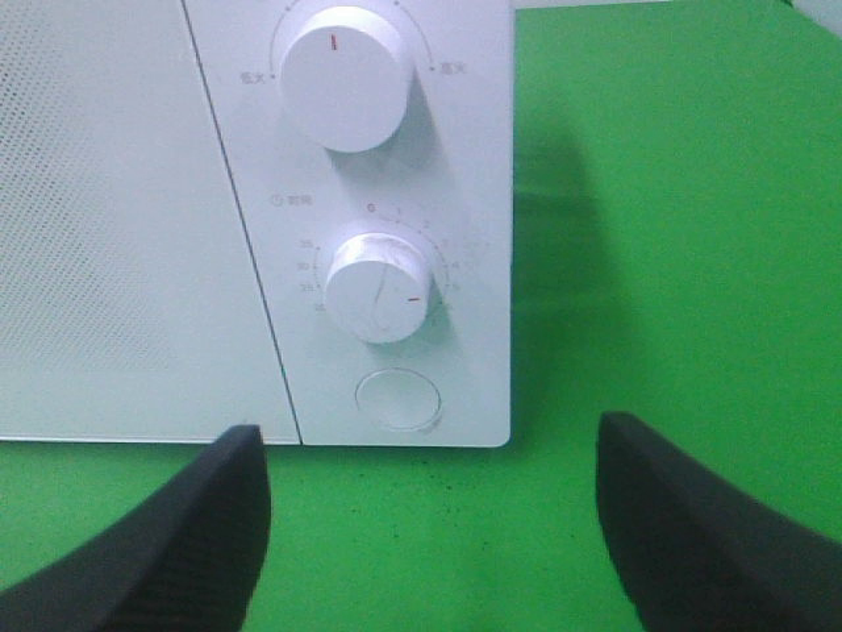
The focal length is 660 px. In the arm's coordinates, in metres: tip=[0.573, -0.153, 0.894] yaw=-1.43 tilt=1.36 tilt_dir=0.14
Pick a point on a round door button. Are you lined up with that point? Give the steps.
Round door button: pixel (397, 399)
Spot straight below the gripper: below the image
Offset right in the image ~ -0.007 m
Offset up in the image ~ 0.120 m
Image right, in the arm's axes = (cos(yaw), sin(yaw)) = (cos(-1.43), sin(-1.43)) = (0.140, -0.990)
Image up, in the arm's axes = (-sin(yaw), cos(yaw)) = (0.990, 0.140)
Move = offset right * image right + offset up * image up = -0.007 * (0.140, -0.990) + 0.120 * (0.990, 0.140) = (0.118, 0.024) m
Goal = tip + move = (0.573, -0.153) + (0.118, 0.024) = (0.691, -0.129) m
Length of the move = sqrt(0.118**2 + 0.024**2) = 0.120 m
Lined up (within 0.02 m)? 0.120 >= 0.02, so no
